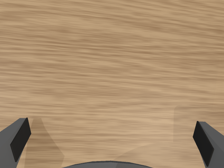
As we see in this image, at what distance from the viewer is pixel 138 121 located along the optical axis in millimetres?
143

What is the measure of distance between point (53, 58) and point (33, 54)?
14mm

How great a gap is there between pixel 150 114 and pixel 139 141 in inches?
0.80

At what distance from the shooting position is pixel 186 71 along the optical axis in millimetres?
154

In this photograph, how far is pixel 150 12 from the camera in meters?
0.155

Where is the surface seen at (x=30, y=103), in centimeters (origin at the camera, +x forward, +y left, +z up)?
(13.3, 5.3, -1.3)

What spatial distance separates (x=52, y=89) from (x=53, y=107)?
1.2 centimetres

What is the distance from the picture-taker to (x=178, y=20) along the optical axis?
0.158m

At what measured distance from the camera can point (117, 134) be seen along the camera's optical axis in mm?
140

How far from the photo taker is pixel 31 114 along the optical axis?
0.434 ft

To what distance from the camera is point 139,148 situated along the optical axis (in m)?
0.141

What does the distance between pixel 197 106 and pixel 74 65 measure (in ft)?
0.306

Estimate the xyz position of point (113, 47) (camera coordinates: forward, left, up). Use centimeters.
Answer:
(14.7, -0.1, 2.6)

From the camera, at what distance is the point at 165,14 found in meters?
0.157

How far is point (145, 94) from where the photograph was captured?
147 millimetres

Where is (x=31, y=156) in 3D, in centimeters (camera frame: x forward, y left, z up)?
(12.9, 5.1, -4.6)

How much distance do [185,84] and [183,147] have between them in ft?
0.149

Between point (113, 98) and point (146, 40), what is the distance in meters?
0.049
